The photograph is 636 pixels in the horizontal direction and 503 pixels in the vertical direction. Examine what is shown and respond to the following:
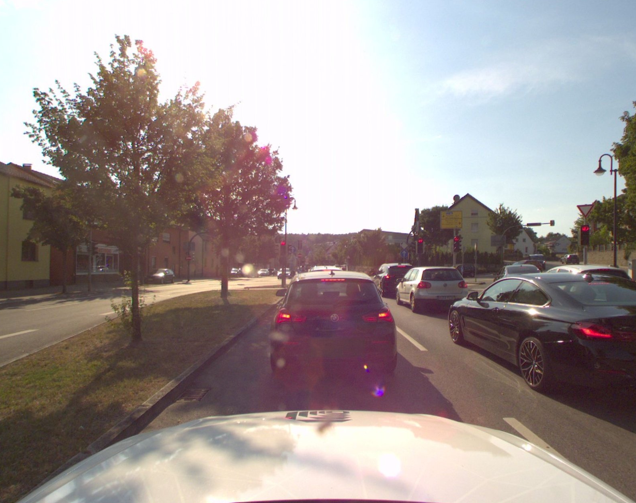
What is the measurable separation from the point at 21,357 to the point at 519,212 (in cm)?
6336

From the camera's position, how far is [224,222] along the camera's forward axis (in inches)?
756

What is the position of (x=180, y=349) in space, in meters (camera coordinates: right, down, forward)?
(-2.32, 1.64, 6.48)

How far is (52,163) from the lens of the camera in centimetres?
566

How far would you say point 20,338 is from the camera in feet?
27.9

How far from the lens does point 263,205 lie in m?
17.3

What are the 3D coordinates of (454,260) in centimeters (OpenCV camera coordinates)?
(1913, 139, 5530)

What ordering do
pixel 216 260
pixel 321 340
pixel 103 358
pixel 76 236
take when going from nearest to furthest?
pixel 321 340, pixel 103 358, pixel 76 236, pixel 216 260

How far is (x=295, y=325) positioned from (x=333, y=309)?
0.52m

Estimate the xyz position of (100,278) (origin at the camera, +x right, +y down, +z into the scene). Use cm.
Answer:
(-1958, 240, 3470)

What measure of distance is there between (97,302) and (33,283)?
12.5 m

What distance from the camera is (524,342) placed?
16.3ft

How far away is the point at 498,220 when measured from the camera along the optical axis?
58.1 metres

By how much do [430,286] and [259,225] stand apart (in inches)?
296

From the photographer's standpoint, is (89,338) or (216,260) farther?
(216,260)

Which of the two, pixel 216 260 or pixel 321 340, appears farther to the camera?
pixel 216 260

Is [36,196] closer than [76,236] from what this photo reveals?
Yes

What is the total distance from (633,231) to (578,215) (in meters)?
4.99

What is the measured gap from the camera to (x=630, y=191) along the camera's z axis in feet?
46.2

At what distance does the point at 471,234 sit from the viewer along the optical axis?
2705 inches

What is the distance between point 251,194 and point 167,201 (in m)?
7.32

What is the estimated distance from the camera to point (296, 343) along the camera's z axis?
194 inches

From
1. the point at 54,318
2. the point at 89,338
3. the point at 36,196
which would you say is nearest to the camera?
the point at 89,338
